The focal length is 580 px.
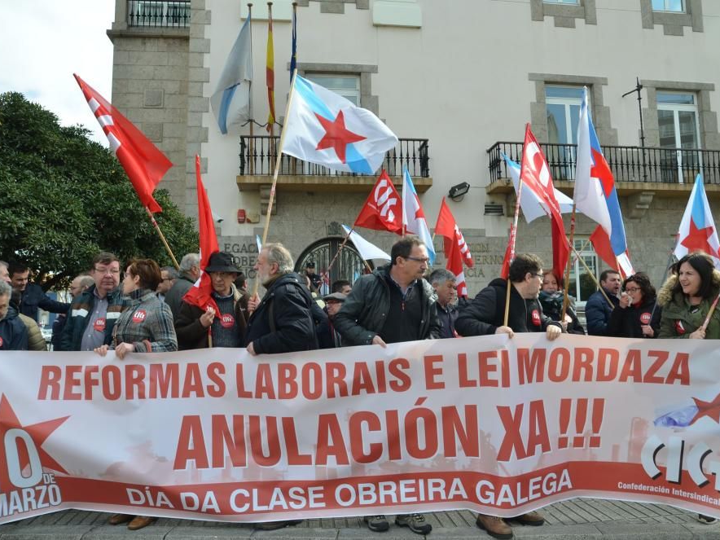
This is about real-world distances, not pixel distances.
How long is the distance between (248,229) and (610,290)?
24.4ft

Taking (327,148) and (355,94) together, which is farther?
(355,94)

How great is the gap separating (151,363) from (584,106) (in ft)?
14.3

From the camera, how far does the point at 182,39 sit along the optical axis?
13397 millimetres

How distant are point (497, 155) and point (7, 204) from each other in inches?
368

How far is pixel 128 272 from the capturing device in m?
4.17

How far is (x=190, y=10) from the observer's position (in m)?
12.3

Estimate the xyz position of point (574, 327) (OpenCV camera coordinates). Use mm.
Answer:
(2114, 569, 5716)

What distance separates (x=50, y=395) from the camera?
378cm

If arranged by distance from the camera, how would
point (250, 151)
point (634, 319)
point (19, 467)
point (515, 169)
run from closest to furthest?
point (19, 467), point (634, 319), point (515, 169), point (250, 151)

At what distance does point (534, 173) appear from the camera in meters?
5.19

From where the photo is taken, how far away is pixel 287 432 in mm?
3756

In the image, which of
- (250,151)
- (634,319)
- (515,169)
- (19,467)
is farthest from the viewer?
(250,151)

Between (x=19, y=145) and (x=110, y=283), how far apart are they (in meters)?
4.05

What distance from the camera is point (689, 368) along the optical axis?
383 cm

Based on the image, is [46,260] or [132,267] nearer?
[132,267]

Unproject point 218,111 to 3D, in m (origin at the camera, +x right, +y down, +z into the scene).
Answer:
(-2.79, -3.12, 11.42)

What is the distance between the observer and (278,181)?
11.4 metres

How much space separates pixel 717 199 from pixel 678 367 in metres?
11.4

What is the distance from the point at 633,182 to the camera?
40.6 feet

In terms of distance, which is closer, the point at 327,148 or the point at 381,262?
the point at 327,148

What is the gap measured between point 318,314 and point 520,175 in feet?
7.10

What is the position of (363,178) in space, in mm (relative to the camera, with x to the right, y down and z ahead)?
(75, -1846, 11719)
